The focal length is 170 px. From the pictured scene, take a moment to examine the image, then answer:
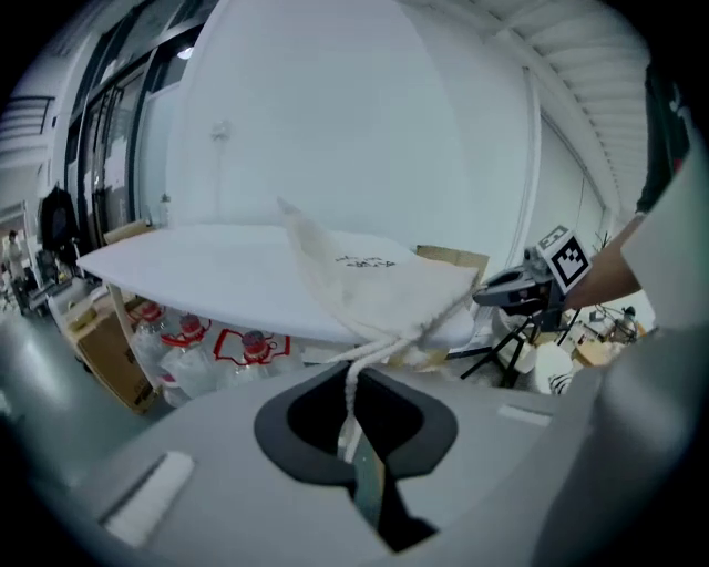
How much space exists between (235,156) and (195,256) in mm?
731

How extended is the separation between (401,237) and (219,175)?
1017mm

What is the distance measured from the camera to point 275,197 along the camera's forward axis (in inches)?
28.68

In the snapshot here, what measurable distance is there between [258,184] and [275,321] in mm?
850

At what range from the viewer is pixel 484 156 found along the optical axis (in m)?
0.702

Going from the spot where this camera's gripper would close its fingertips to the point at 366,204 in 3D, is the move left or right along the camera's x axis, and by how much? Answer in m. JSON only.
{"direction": "right", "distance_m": 0.068}

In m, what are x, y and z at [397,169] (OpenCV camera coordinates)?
(0.230, -0.543, 0.724)

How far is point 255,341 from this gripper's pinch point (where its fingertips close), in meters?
0.405

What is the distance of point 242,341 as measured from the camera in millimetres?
395

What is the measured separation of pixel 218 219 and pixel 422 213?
1093 mm

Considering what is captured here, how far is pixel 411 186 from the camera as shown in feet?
2.499

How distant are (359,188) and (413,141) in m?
0.383

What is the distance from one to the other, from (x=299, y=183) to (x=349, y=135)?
33.1cm

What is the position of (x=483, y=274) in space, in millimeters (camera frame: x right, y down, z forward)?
(935, -38, 996)

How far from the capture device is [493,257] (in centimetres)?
96.9

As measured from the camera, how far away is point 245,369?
1.215ft

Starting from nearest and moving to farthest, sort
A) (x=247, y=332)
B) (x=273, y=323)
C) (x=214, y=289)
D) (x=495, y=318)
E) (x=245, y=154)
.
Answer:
(x=273, y=323)
(x=214, y=289)
(x=247, y=332)
(x=245, y=154)
(x=495, y=318)

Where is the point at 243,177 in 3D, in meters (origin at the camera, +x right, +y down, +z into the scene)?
(-0.533, -0.507, 0.670)

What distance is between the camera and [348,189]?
2.454 feet

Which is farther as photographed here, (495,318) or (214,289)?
(495,318)

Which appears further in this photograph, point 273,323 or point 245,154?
point 245,154

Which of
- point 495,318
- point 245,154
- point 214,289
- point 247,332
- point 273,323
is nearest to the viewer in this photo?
point 273,323

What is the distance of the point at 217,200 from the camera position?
2.269 ft

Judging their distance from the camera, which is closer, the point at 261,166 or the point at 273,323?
the point at 273,323

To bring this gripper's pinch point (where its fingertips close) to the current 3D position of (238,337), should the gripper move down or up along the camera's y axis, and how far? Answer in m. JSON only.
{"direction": "down", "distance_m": 0.119}

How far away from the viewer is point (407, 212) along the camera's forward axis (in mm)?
811

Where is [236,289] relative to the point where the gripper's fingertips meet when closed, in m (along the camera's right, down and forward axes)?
(-0.132, -0.042, 0.052)
